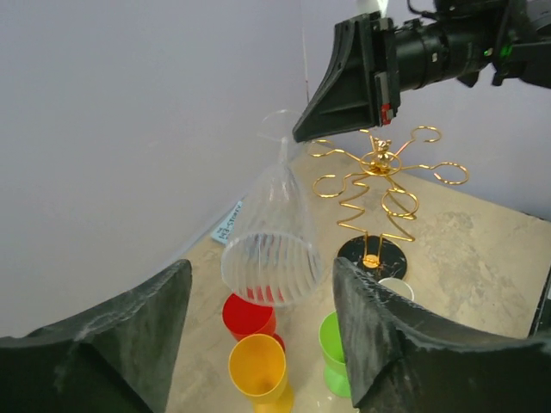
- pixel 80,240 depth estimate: 63.6 cm
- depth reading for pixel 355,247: 77.3 cm
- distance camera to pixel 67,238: 61.5 cm
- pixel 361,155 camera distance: 106.9 cm
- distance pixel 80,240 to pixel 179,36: 44.0 cm
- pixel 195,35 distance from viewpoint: 67.8 cm
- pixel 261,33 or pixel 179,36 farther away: pixel 261,33
